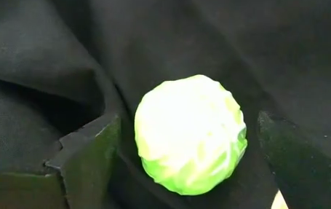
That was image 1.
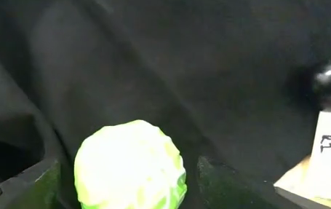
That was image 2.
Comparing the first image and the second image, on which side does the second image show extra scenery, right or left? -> Right
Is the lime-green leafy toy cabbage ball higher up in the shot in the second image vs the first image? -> No
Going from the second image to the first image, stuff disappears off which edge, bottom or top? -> Top
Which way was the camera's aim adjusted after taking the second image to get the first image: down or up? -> Down
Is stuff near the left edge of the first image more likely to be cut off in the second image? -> Yes
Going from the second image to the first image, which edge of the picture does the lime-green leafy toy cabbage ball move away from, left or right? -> Left
